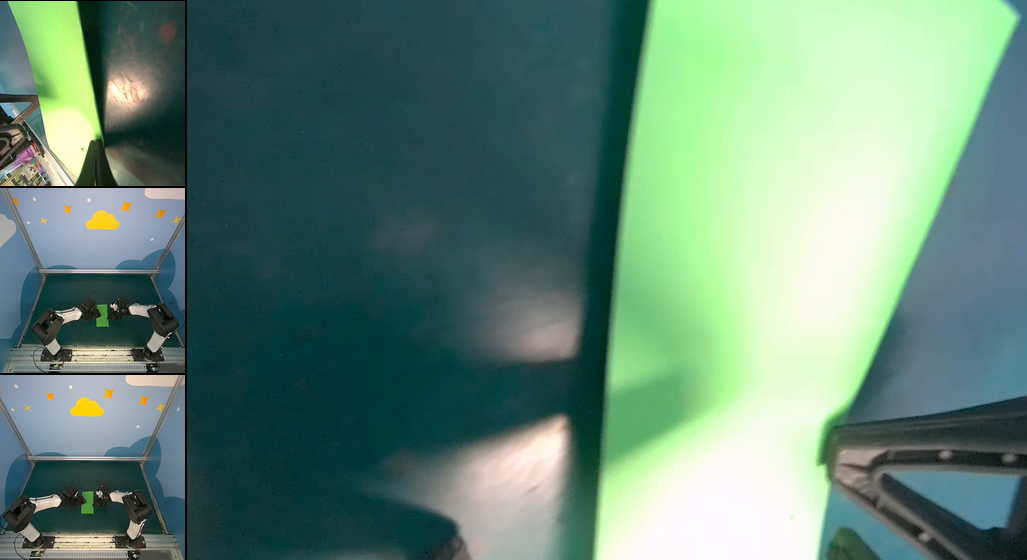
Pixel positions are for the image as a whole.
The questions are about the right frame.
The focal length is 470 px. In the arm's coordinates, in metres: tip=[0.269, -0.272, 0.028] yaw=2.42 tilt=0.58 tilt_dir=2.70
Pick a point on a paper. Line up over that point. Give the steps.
Paper: at (770, 224)
Where the gripper would land: (601, 469)
Error right in the image ≈ 0.043 m
Error up in the image ≈ 0.050 m
Image right, in the arm's axes = (cos(yaw), sin(yaw)) = (cos(2.42), sin(2.42)) = (-0.751, 0.661)
Image up, in the arm's axes = (-sin(yaw), cos(yaw)) = (-0.661, -0.751)
Move = error right · image right + error up · image up = 0.043 · (-0.751, 0.661) + 0.050 · (-0.661, -0.751) = (-0.065, -0.009) m
New position = tip + move = (0.269, -0.272) + (-0.065, -0.009) = (0.204, -0.281) m
Distance to move = √((-0.065)² + (-0.009)²) = 0.066 m
Lined up already (within 0.02 m)? 0.066 ≥ 0.02, so no
